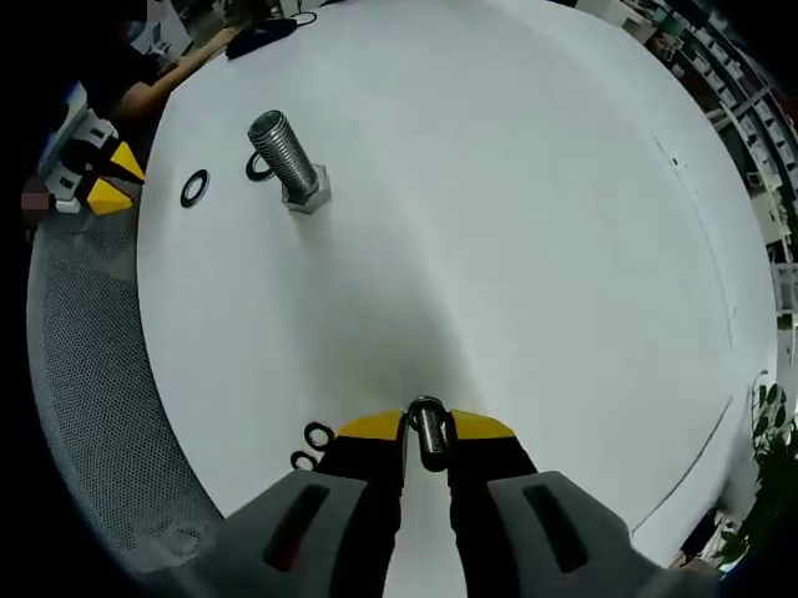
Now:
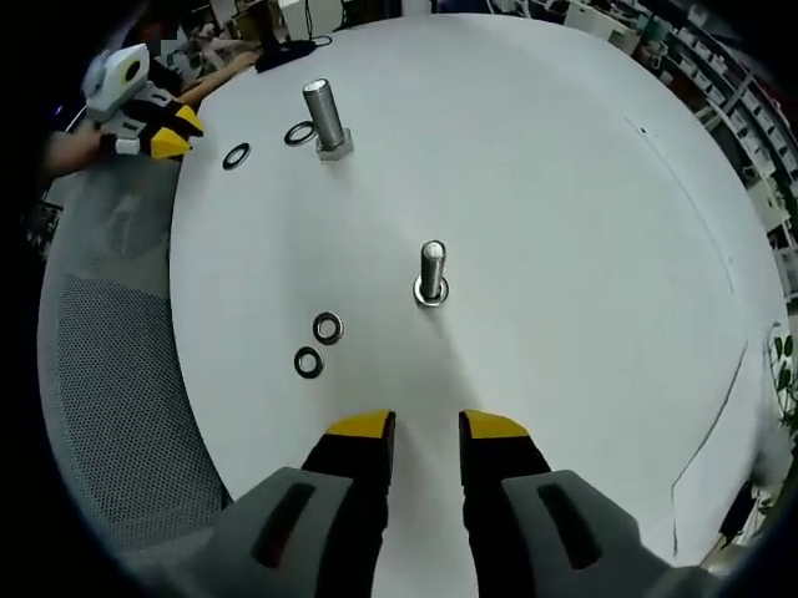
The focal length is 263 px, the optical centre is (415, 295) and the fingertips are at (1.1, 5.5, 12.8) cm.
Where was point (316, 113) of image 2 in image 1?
[275, 160]
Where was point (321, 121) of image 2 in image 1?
[283, 168]
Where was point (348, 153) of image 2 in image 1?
[325, 203]
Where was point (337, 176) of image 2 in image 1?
[312, 233]
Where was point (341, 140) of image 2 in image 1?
[313, 188]
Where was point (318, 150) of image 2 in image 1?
[285, 200]
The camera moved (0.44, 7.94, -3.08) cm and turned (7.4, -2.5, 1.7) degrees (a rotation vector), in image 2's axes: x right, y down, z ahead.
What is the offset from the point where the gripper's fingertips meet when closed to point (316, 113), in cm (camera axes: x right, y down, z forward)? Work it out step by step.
In image 1: (275, 160)
Lens distortion: too large to triangulate
Depth ~ 14.5 cm
Right of the camera ~ -7.1 cm
Down from the camera ~ -13.0 cm
From the fingertips = (right, down, depth) - fingertips = (-7.1, -13.0, 14.5) - (1.1, 5.5, 12.8) = (-8.2, -18.5, 1.7) cm
Between the fingers? no
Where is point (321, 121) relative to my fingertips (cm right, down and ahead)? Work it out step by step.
In image 1: (283, 168)
Lens distortion: too large to triangulate
Depth ~ 15.2 cm
Right of the camera ~ -6.9 cm
Down from the camera ~ -12.8 cm
From the fingertips = (right, down, depth) - fingertips = (-6.9, -12.8, 15.2) - (1.1, 5.5, 12.8) = (-8.0, -18.3, 2.4) cm
Between the fingers? no
